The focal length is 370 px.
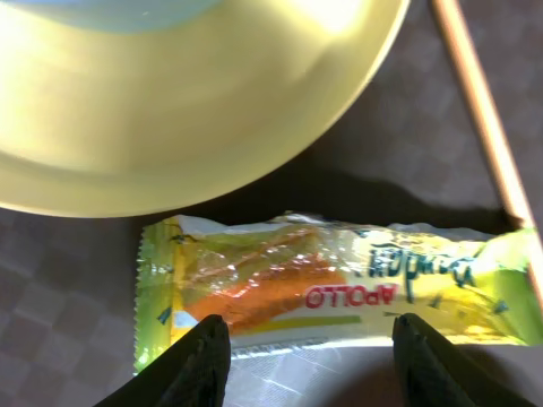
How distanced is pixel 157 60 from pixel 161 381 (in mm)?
97

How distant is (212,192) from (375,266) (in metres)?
0.062

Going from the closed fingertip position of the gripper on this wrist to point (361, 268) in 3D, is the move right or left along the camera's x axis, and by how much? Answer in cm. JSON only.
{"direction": "right", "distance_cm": 2.3}

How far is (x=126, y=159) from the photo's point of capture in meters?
0.120

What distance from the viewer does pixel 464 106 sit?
0.128m

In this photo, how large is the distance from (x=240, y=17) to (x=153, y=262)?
0.273ft

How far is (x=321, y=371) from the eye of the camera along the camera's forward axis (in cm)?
13.4

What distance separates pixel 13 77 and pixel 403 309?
148 mm

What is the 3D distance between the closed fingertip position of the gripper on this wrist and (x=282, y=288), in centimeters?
3.1

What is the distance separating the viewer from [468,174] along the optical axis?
0.130m

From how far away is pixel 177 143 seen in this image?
122 mm

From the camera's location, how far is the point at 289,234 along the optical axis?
0.119m

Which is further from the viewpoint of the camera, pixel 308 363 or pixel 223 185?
pixel 308 363

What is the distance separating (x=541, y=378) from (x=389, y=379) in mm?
64

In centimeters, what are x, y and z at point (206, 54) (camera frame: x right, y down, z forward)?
(-2.1, -4.8, 12.1)

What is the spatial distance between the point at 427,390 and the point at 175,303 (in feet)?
0.260

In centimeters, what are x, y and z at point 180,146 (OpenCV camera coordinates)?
(-2.9, -1.8, 12.1)

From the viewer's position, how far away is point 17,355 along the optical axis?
129 millimetres

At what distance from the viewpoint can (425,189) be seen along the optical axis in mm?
130

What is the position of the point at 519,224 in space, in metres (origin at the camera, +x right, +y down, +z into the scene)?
(0.094, 0.008, 0.130)

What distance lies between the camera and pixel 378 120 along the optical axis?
128mm

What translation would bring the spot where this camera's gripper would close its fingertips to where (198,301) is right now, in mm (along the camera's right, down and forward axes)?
(-32, -2, 27)

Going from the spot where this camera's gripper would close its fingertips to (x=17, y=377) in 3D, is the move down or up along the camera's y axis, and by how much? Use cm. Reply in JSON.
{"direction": "down", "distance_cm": 2.4}
